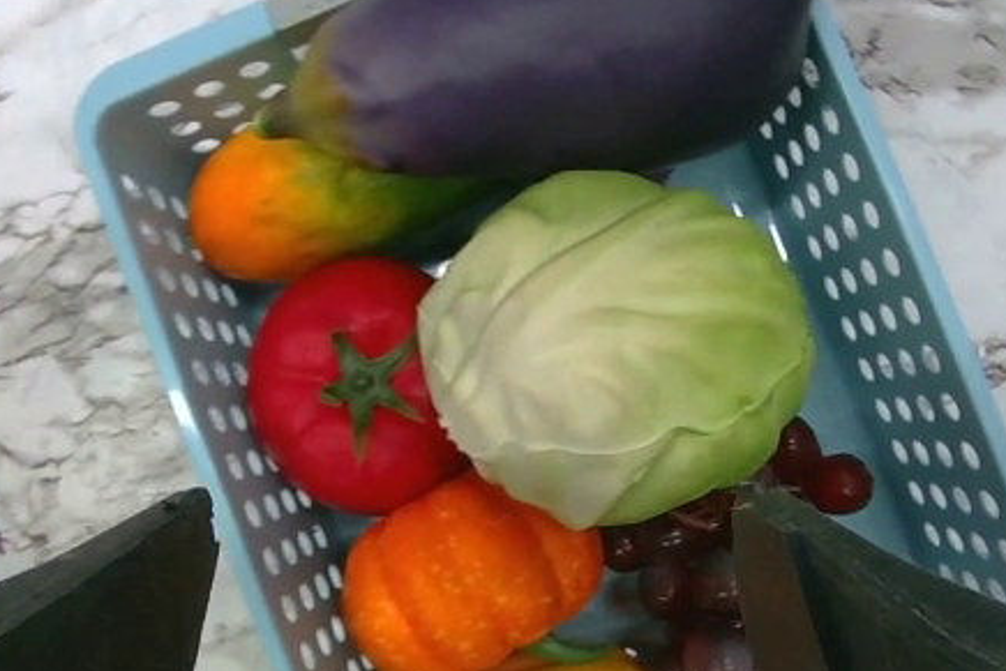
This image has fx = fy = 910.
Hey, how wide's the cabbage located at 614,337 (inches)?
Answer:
3.6 inches.
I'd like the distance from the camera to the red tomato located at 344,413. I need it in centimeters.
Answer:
26.7 centimeters.
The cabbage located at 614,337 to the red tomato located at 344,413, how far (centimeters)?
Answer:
9.8 centimeters.
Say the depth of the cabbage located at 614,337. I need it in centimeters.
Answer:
20.3 centimeters.
